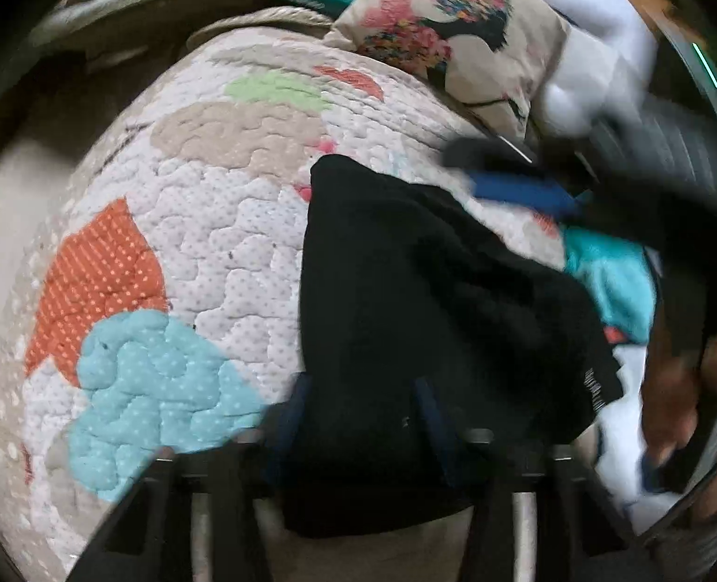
From the viewpoint of this photo, the spot at pixel 165,360 is 3.7 inches away.
Given the spot at pixel 172,323 and the spot at pixel 533,216, the farther one from the lens is the spot at pixel 533,216.
The distance separating the spot at pixel 172,323 and the spot at pixel 467,82 is roughly 18.0 inches.
From where the picture was taken, the spot at pixel 150,246 is about 4.3 inches away.
Taking depth into account, the spot at pixel 150,246 and the spot at pixel 169,210 are 0.9 inches apart.
Seen from the camera, of the spot at pixel 467,82 and the spot at pixel 169,210 the further one is the spot at pixel 467,82.
Measured point to point, the spot at pixel 174,355 and the spot at pixel 165,360 are 0.2 inches apart.
The distance between the camera and the spot at pixel 174,355 comes out to 3.8 inches.
